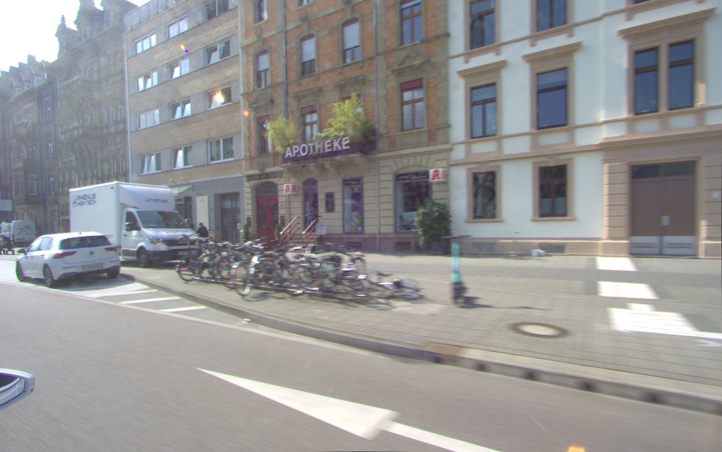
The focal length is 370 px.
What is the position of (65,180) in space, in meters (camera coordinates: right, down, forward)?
(-29.22, -5.00, 36.48)

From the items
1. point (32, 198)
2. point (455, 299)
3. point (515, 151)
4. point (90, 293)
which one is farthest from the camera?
point (32, 198)

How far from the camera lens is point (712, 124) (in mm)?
11580

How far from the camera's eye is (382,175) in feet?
58.1

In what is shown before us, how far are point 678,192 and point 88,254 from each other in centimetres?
1912

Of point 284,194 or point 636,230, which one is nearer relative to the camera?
point 636,230

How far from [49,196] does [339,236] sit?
3694 centimetres

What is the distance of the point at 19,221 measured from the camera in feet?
124

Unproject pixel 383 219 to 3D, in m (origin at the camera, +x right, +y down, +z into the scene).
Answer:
(1.06, -0.60, 17.81)

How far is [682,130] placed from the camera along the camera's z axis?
11.9 metres

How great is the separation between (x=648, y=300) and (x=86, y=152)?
1606 inches

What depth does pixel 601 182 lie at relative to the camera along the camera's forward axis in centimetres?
1306

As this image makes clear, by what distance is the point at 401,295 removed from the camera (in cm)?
791

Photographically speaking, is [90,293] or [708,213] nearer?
[90,293]

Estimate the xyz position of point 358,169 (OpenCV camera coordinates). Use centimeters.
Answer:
(-12, -306, 1848)

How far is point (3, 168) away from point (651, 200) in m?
62.6

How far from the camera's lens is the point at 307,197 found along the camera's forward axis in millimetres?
24095

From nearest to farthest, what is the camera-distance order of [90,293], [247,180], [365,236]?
[90,293], [365,236], [247,180]

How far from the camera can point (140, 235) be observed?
1373 cm

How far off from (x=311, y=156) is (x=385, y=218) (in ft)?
16.5

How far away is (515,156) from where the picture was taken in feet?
47.6

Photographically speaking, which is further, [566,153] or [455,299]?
[566,153]

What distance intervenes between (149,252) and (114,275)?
79.7 inches
